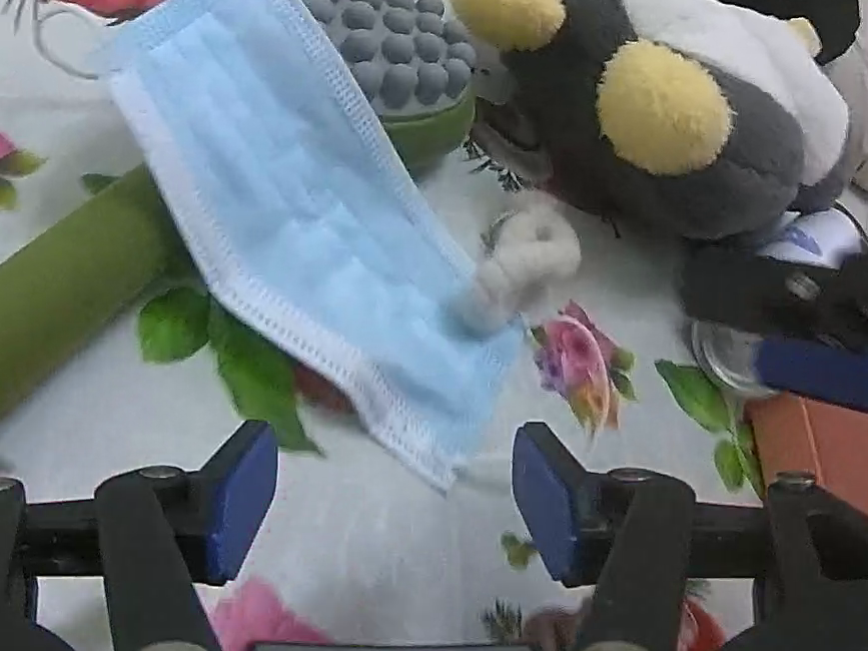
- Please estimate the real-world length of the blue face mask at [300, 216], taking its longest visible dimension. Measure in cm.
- 18cm
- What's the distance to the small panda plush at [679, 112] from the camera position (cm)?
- 28cm
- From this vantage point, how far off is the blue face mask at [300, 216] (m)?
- 0.25m
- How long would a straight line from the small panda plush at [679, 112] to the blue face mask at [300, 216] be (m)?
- 0.15m
